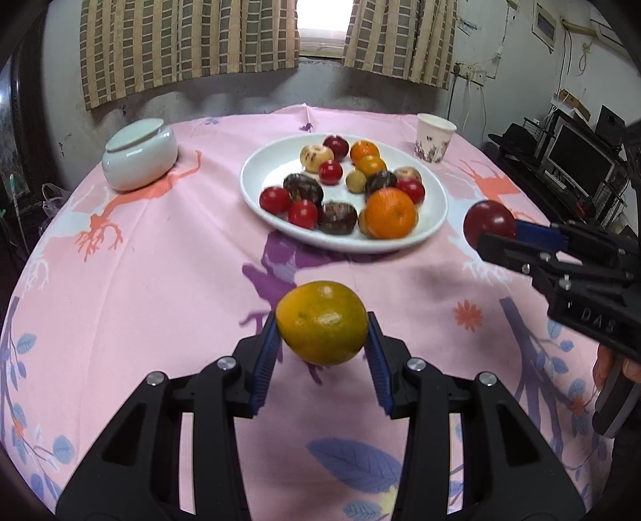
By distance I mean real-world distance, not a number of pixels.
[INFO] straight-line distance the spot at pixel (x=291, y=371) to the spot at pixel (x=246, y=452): 2.7 inches
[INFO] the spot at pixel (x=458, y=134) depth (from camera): 40.0 inches
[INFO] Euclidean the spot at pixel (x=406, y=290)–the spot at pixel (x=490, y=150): 54.7 inches
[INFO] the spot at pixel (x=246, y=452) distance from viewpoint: 4.6 inches
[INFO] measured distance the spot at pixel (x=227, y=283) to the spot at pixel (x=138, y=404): 6.2 inches
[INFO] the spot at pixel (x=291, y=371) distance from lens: 6.3 inches
